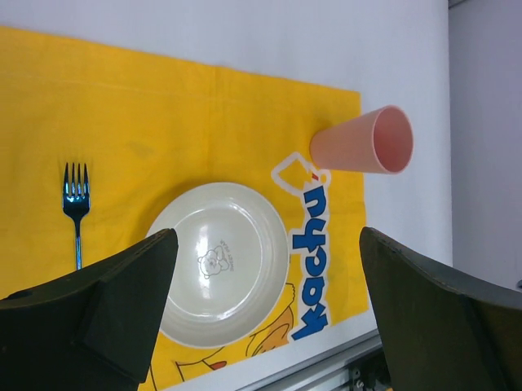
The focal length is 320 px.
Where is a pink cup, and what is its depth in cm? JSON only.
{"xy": [372, 142], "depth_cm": 38.1}
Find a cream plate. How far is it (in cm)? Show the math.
Location: (231, 269)
Edge pixels: (210, 184), (231, 341)
Span in the image = √((231 − 210)² + (341 − 184)²) = 158 px
Real span ≈ 19.6 cm
Distance = focal length × real span ÷ span in the image = 320 × 19.6 ÷ 158 = 39.7 cm
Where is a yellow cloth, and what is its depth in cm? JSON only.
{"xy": [160, 126], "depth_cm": 36.6}
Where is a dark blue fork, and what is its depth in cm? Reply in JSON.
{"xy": [75, 199], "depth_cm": 31.9}
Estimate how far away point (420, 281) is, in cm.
8.9
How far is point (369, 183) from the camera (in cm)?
56.9
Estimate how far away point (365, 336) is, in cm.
57.3
